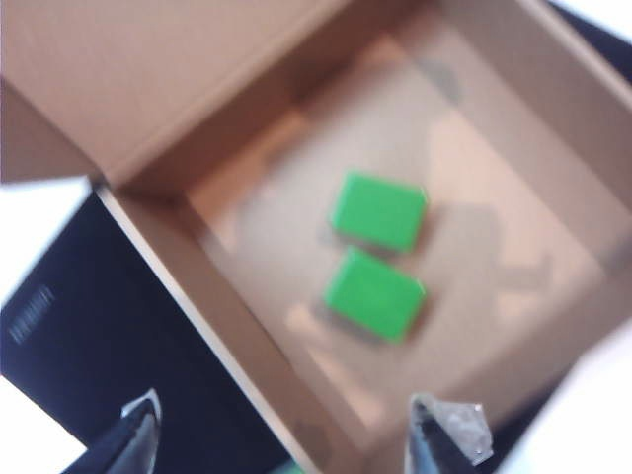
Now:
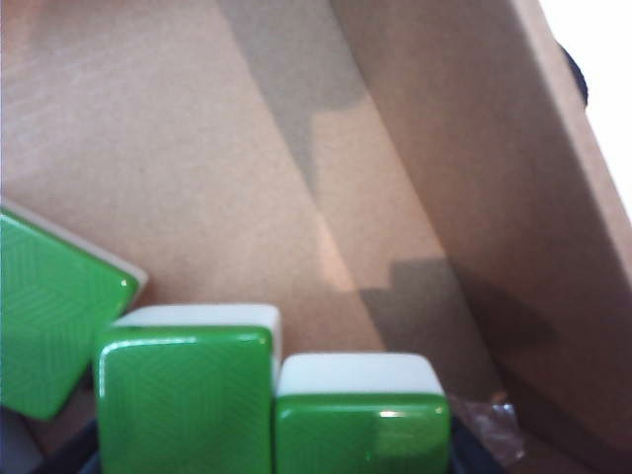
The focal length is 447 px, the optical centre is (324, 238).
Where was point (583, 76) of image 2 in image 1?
out of view
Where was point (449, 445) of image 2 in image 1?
on the gripper
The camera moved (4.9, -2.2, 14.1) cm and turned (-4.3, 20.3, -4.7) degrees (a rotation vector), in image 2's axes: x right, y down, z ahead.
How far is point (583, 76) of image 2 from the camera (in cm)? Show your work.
Same point in image 1: out of view, so can't triangulate
Depth by eye ≈ 14.9 cm
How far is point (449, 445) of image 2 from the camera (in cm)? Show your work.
Same point in image 1: it moves with the camera, so can't triangulate
Depth by eye ≈ 8.4 cm
